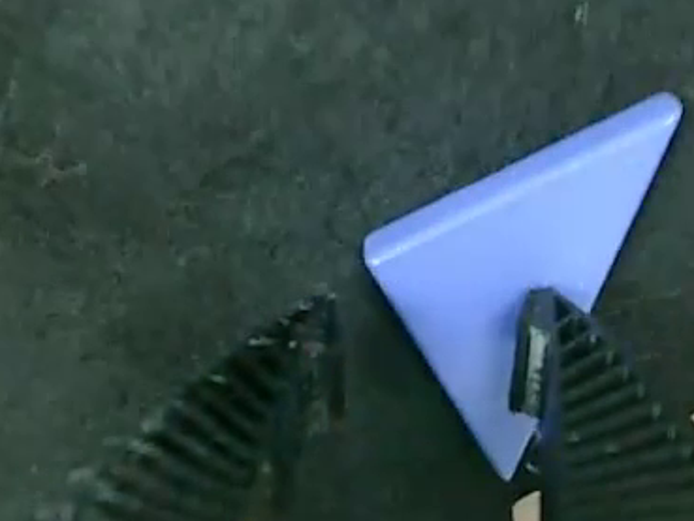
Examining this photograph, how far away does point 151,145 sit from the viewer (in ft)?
0.42

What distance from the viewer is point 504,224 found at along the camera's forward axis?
123mm

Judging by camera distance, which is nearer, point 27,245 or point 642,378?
point 642,378

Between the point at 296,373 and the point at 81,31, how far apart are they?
2.21 inches

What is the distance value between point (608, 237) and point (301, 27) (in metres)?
0.05

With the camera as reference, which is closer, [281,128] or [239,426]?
[239,426]

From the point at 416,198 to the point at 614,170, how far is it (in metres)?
0.03

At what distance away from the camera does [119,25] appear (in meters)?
0.12

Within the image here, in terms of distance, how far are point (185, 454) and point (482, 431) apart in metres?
0.06

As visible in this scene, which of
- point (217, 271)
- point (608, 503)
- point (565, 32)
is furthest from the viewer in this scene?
point (217, 271)

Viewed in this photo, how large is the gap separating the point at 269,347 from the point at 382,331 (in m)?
0.03

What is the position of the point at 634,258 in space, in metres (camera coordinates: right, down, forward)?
(0.044, 0.000, 0.129)

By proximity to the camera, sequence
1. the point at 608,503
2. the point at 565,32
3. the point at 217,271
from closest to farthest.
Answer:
the point at 608,503, the point at 565,32, the point at 217,271

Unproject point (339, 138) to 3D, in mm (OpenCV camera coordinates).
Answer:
(-1, -18, 124)

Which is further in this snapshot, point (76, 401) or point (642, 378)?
point (76, 401)

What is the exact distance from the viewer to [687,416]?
0.10m

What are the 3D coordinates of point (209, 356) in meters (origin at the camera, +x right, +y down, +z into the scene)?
(-0.022, 0.016, 0.142)

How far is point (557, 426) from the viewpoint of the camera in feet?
0.33

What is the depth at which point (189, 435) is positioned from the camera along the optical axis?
0.328ft

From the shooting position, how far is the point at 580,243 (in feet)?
0.41

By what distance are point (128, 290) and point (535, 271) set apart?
0.208 ft

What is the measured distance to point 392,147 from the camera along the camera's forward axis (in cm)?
12.4

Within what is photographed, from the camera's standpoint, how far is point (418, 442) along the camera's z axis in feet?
0.48
